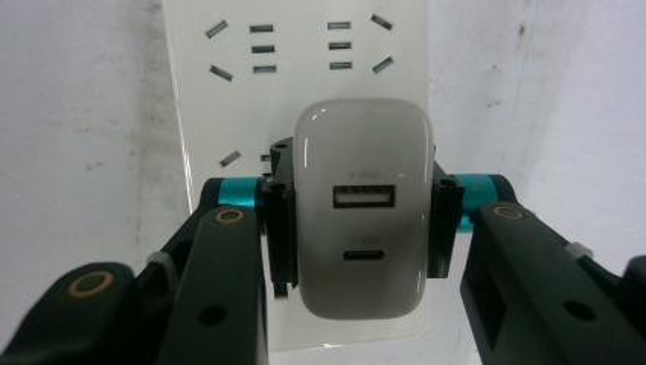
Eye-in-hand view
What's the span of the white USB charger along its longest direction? About 61 millimetres.
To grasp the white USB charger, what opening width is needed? About 35 millimetres.
